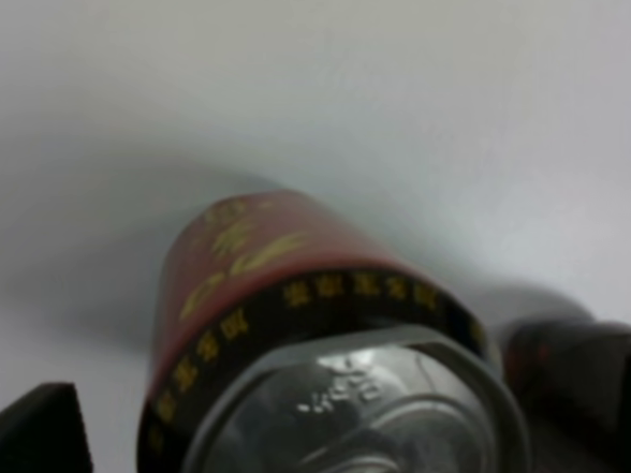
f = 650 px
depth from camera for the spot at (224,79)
0.181 m
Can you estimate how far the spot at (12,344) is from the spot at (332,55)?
0.120 m
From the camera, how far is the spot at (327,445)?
0.088 m
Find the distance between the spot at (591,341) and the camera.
0.186 m
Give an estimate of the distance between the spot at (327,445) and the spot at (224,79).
0.121 m
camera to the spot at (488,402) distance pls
0.094 m
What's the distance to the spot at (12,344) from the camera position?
0.181 m
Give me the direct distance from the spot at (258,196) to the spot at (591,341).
0.102 m
